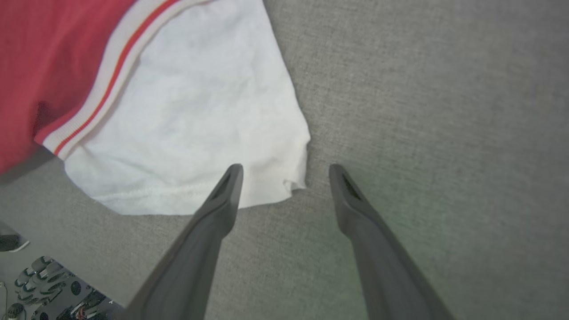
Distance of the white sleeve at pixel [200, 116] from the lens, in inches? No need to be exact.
5in

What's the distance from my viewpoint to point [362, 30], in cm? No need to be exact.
11cm

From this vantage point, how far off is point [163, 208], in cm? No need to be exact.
13cm

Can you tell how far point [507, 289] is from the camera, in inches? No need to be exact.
4in

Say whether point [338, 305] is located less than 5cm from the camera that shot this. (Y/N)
N

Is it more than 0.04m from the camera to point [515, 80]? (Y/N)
Y

